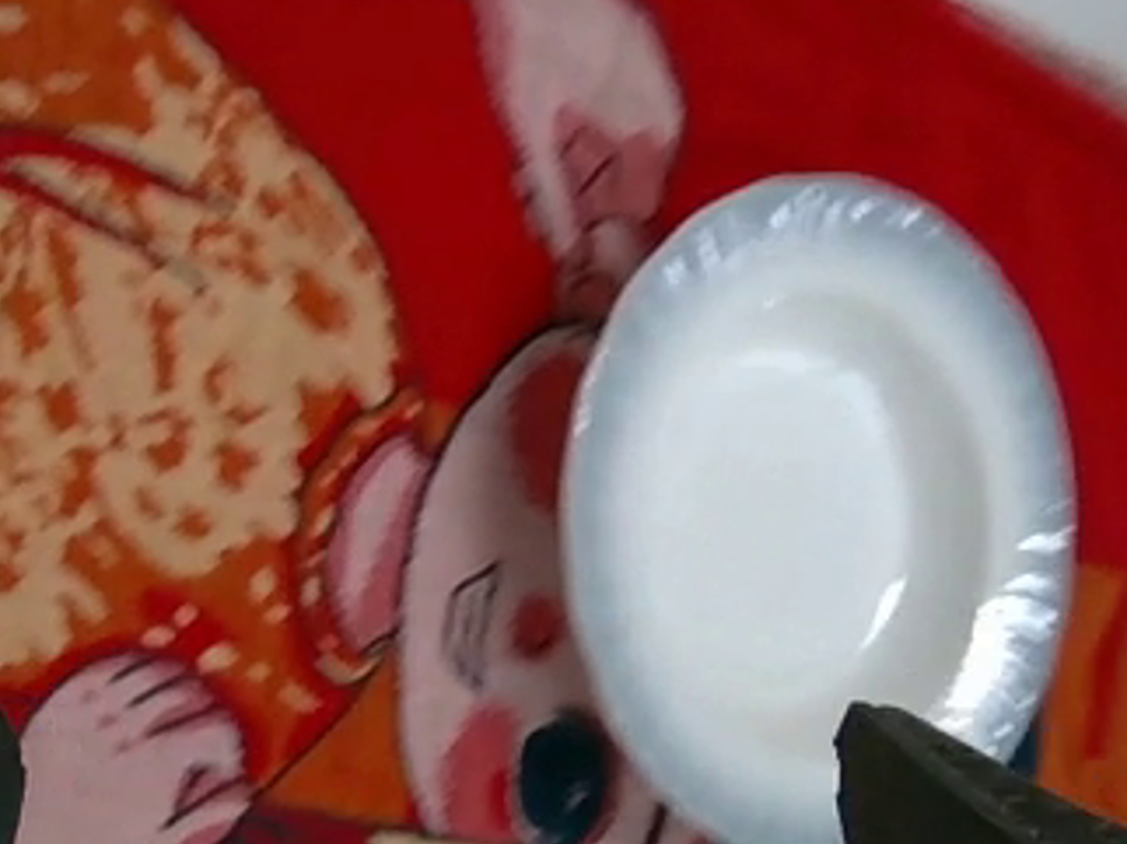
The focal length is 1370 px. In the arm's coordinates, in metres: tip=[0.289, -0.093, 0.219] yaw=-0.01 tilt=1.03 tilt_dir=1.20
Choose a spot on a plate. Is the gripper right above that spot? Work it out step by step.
Plate: at (820, 513)
Where the gripper would land: (25, 687)
Gap right in the picture ≈ 0.251 m
Gap up in the picture ≈ 0.052 m
Picture right, in the arm's axes = (cos(yaw), sin(yaw)) = (cos(-0.01), sin(-0.01)) = (1.000, -0.010)
Picture up, in the arm's axes = (-sin(yaw), cos(yaw)) = (0.010, 1.000)
Move = gap right × picture right + gap up × picture up = 0.251 × (1.000, -0.010) + 0.052 × (0.010, 1.000) = (0.252, 0.049) m
Goal = tip + move = (0.289, -0.093) + (0.252, 0.049) = (0.541, -0.044) m
Distance to move = √(0.252² + 0.049²) = 0.257 m
Lined up (within 0.02 m)? 0.257 ≥ 0.02, so no
